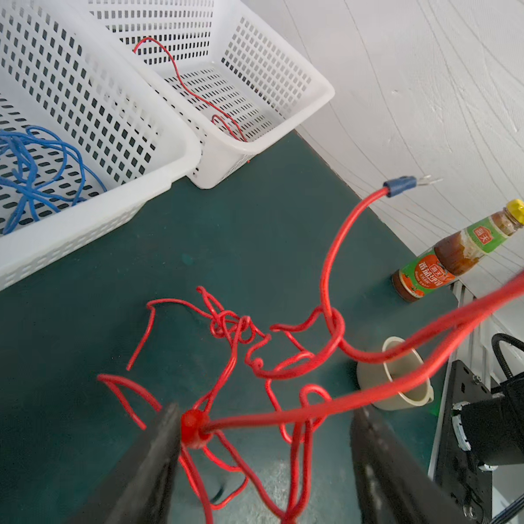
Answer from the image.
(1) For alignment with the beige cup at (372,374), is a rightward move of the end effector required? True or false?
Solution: true
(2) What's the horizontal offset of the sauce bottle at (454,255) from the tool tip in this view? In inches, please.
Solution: right by 10.5 in
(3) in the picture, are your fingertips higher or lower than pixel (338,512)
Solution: higher
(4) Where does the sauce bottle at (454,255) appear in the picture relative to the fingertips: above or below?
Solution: above
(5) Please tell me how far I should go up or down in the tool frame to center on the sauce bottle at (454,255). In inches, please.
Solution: down by 3.9 in
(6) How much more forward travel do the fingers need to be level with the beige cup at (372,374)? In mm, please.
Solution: 162 mm
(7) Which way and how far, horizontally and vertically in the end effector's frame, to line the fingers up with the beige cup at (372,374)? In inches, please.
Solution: right by 4.7 in and down by 6.4 in
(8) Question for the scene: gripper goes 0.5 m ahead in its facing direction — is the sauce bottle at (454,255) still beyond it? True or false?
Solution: false
